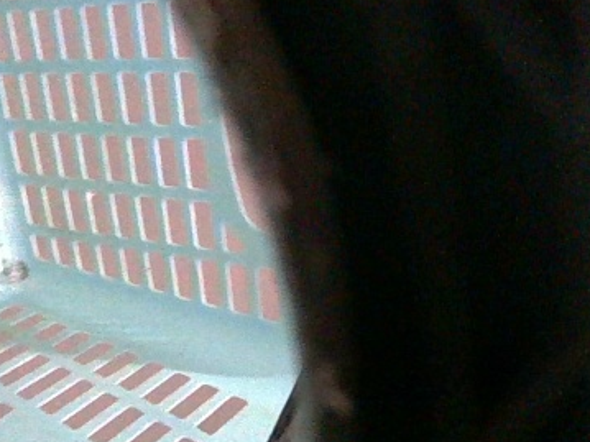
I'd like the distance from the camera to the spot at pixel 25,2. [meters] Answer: 0.289 m from the camera.
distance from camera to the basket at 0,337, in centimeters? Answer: The basket at 0,337 sits about 30.5 cm away.
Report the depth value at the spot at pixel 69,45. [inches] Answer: It's 11.3 in away.
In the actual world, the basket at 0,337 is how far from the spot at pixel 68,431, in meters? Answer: Roughly 0.077 m.
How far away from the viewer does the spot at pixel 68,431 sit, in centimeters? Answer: I'd say 25.4 cm.
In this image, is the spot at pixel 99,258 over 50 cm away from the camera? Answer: no
